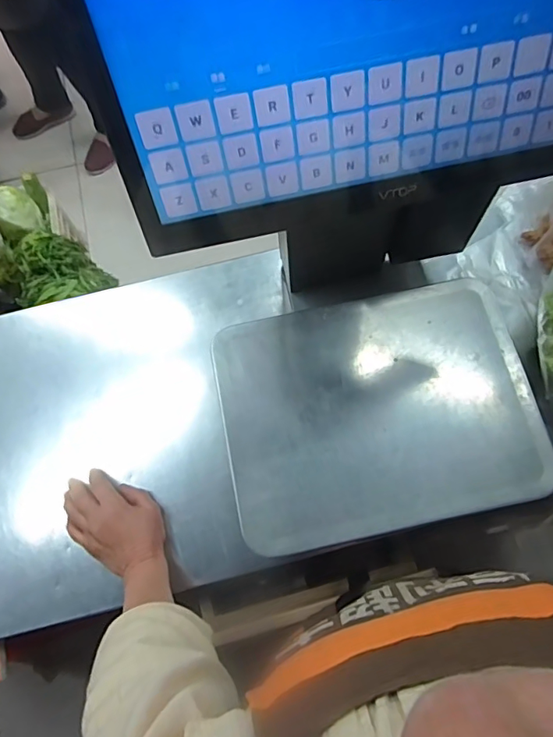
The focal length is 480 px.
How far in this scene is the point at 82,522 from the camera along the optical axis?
618mm

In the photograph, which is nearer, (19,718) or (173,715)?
(173,715)

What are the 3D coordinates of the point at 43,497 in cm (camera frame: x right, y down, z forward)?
(-32.0, 17.9, 66.5)

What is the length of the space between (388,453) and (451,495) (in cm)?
8.7

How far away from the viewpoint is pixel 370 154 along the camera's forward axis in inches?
13.08

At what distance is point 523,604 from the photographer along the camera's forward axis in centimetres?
34.1

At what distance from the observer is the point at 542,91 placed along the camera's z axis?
1.055ft

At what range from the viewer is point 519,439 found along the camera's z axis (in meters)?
0.571

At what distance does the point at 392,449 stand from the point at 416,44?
1.378 ft

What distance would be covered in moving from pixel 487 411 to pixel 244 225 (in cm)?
40.1

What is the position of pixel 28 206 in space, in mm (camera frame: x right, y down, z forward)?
(-549, -359, 1087)

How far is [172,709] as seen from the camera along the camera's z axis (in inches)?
12.59

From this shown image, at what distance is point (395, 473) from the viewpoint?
1.877 ft

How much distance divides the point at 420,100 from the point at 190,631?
503 mm

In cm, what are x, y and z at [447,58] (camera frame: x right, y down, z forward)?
(10.7, -19.3, 29.9)

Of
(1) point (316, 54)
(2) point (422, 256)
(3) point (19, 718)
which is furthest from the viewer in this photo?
(3) point (19, 718)

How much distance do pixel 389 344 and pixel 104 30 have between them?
0.457m

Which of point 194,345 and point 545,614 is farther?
point 194,345

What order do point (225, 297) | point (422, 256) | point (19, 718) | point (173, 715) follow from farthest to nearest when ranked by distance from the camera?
point (19, 718) > point (225, 297) > point (422, 256) > point (173, 715)

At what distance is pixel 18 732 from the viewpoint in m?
1.380

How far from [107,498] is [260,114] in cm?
50.4

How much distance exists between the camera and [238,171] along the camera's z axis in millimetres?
327

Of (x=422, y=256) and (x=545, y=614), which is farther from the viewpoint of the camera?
(x=422, y=256)
